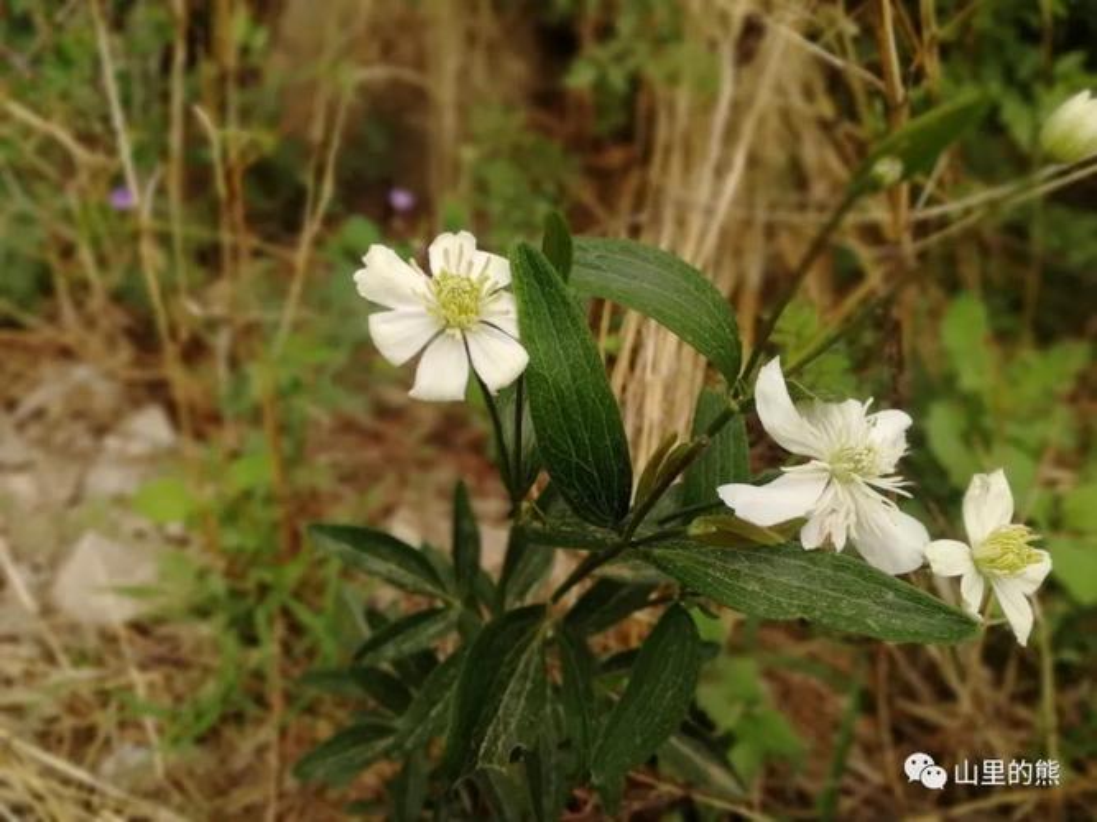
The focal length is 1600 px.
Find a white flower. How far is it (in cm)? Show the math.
Pixel: (834, 475)
Endpoints: (755, 383), (916, 566)
Span in pixels = sqrt((916 - 755)**2 + (566 - 383)**2) = 244 px
Real span ~ 4.8 cm
Distance = focal length * real span / span in pixels = 1600 * 4.8 / 244 = 31.5 cm
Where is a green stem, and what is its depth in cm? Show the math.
Pixel: (650, 503)
Endpoints: (558, 600), (745, 398)
Span in pixels = sqrt((745 - 558)**2 + (600 - 398)**2) = 275 px
Real span ~ 5.9 cm
Distance = focal length * real span / span in pixels = 1600 * 5.9 / 275 = 34.3 cm
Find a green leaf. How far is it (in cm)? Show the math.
Pixel: (813, 589)
Endpoints: (638, 553), (974, 628)
Span in pixels = sqrt((974 - 638)**2 + (628 - 553)**2) = 344 px
Real span ~ 6.8 cm
Distance = focal length * real span / span in pixels = 1600 * 6.8 / 344 = 31.6 cm
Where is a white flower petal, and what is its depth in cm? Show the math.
Pixel: (775, 497)
Endpoints: (727, 505), (824, 487)
Span in pixels = sqrt((824 - 727)**2 + (505 - 487)**2) = 99 px
Real span ~ 1.9 cm
Distance = focal length * real span / span in pixels = 1600 * 1.9 / 99 = 30.7 cm
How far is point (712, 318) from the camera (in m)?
0.33
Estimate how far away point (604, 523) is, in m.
0.33
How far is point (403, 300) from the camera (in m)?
0.32
